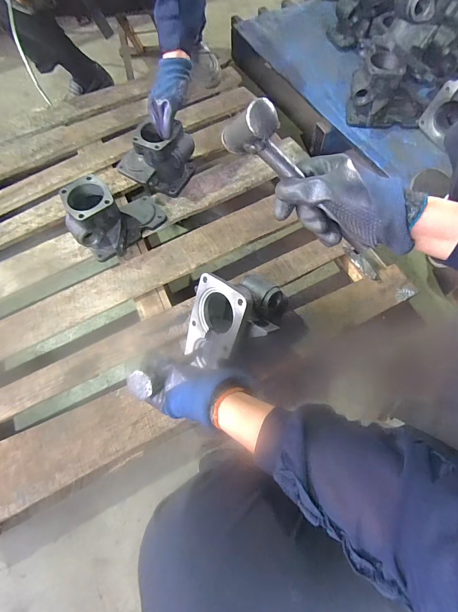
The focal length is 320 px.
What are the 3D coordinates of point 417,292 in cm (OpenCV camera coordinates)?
(37.3, -2.6, 62.4)

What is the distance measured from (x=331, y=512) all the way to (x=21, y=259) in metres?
0.763

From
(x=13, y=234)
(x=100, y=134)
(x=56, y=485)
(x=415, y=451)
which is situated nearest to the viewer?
(x=415, y=451)

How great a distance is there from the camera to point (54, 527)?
1.996ft

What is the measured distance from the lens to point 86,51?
117.8 centimetres

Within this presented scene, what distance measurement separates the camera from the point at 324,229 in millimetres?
339

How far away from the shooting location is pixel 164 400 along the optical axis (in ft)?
1.218

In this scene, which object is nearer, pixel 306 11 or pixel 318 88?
pixel 318 88

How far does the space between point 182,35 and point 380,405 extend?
84.7 cm

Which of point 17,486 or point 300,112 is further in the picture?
point 300,112

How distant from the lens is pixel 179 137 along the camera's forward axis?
0.697 metres

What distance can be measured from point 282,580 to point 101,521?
0.524 metres

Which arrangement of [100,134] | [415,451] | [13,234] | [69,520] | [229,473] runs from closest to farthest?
[415,451]
[229,473]
[69,520]
[13,234]
[100,134]

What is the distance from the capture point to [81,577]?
22.82 inches

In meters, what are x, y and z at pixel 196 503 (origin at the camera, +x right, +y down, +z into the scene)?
(-0.027, 0.165, 0.263)

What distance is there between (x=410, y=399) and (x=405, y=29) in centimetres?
79.2

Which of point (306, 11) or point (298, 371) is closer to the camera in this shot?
point (298, 371)

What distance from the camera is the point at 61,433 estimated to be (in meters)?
0.566

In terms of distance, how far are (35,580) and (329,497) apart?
0.644 meters

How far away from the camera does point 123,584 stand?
57.2cm

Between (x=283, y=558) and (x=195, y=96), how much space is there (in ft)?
3.558

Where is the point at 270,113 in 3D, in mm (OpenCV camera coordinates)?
(37, -173, 283)

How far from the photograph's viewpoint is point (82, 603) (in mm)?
563
